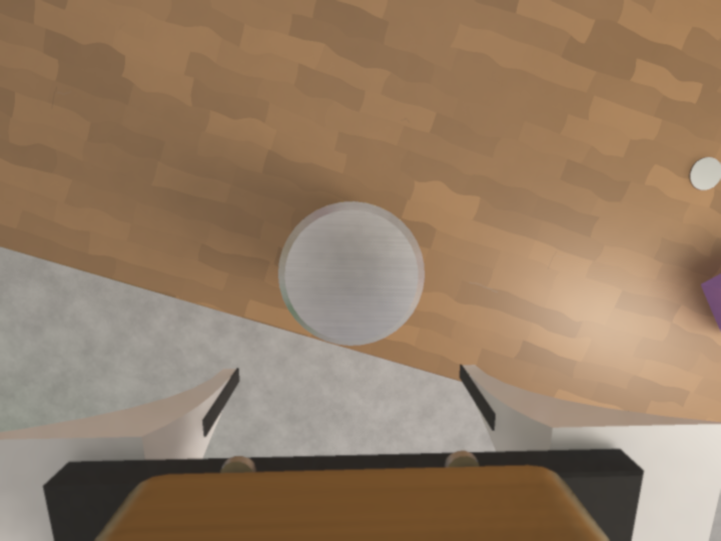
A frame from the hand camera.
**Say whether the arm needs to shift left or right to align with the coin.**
right

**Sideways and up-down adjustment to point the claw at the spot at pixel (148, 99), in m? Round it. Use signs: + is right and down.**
-0.15, -0.12

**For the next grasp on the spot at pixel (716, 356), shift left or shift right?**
right

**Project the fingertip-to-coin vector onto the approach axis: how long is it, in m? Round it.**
0.18

